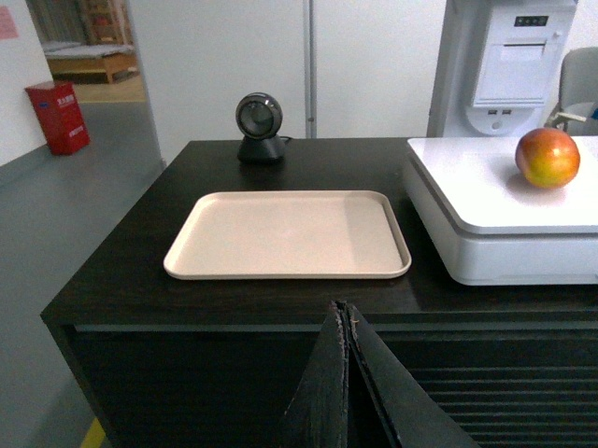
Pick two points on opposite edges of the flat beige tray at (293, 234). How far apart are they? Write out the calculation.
True size ≈ 30.3 cm
Edge pixels: (176, 235), (402, 234)
Size in pixels = √((402 − 176)² + (235 − 234)²) = 226 px
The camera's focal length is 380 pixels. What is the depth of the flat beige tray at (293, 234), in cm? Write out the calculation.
Depth = focal length × true size ÷ size in pixels = 380 × 30.3 ÷ 226 = 50.9 cm
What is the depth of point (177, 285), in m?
0.44
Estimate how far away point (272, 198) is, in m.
0.62
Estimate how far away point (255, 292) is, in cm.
43.0
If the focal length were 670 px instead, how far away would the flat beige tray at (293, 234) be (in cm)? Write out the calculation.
Depth = focal length × true size ÷ size in pixels = 670 × 30.3 ÷ 226 = 89.8 cm
